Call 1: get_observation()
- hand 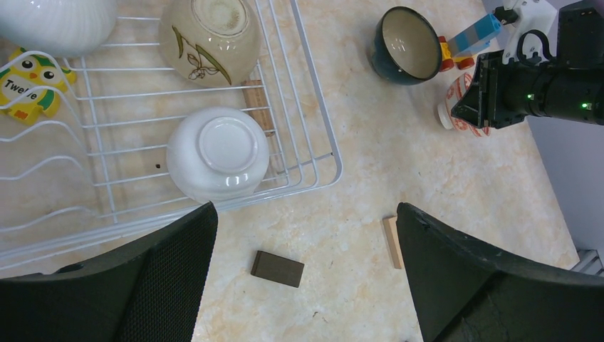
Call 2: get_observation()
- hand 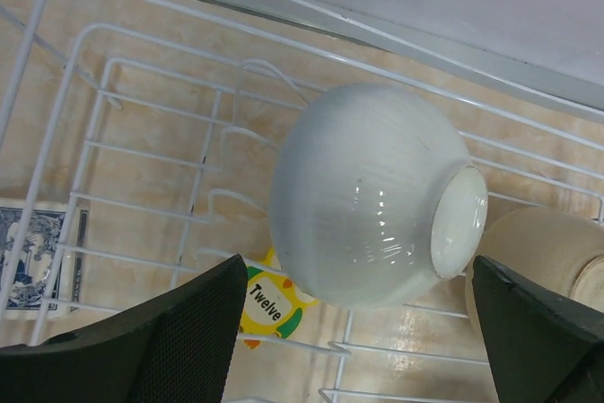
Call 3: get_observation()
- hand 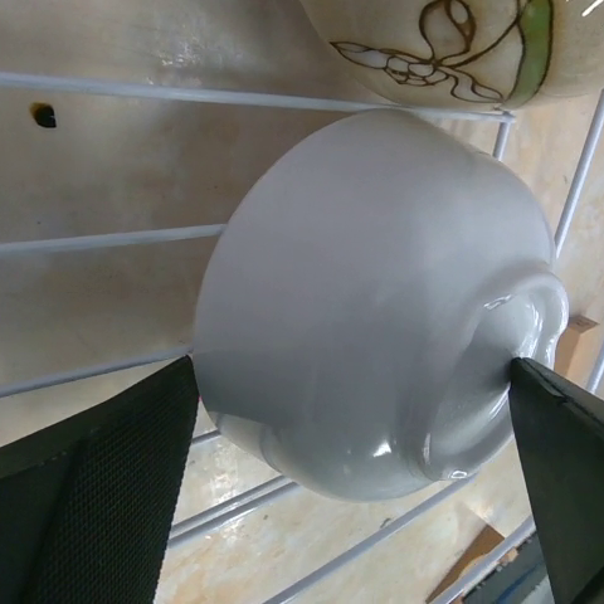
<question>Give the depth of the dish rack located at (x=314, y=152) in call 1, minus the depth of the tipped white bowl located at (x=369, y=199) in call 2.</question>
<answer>28.1cm</answer>
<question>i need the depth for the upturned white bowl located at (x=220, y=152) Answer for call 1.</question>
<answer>~30.2cm</answer>
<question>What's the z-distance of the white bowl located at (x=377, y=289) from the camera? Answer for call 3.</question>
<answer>~10.9cm</answer>
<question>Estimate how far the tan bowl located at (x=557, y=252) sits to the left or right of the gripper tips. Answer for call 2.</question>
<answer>right: 11.8cm</answer>
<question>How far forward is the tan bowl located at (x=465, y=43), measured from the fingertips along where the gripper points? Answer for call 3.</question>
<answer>~2.5cm</answer>
